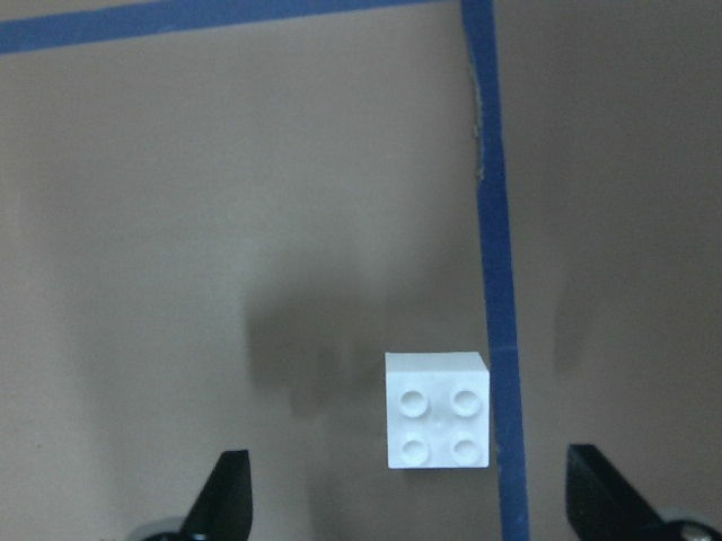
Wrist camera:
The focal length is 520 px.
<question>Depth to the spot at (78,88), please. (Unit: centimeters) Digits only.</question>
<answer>16.9</answer>
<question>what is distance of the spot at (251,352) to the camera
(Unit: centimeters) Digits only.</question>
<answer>18.1</answer>
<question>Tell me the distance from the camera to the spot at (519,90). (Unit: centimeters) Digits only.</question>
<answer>16.6</answer>
